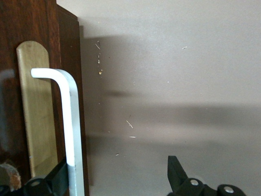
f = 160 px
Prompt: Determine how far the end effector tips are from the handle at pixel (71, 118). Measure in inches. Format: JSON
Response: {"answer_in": 2.9}

